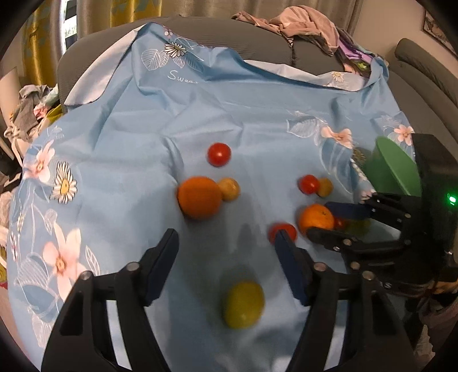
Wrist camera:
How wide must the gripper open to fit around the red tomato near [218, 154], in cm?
~3 centimeters
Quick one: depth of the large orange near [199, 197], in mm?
~161 millimeters
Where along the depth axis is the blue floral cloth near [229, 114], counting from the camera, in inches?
~11 inches
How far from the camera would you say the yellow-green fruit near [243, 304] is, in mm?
~113 millimeters
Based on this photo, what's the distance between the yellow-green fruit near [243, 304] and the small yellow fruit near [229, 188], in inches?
~5 inches
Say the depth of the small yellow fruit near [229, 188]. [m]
~0.19 meters
